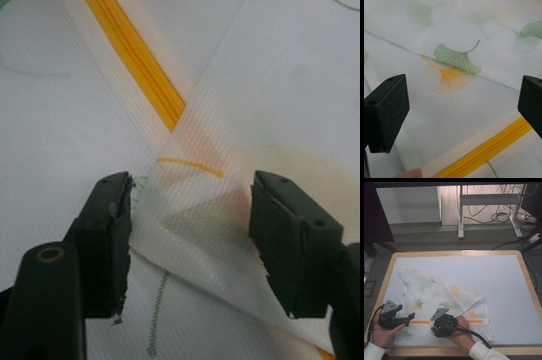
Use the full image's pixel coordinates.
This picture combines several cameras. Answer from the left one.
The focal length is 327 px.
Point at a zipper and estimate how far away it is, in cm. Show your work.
Position in the image: (137, 63)
Edge pixels: (126, 67), (150, 51)
Span in pixels = sqrt((150 - 126)**2 + (67 - 51)**2) = 29 px
Real span ~ 1.3 cm
Depth = focal length * real span / span in pixels = 327 * 1.3 / 29 = 14.7 cm
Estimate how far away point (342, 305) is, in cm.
6.5
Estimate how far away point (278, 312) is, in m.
0.101
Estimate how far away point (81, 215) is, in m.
0.074
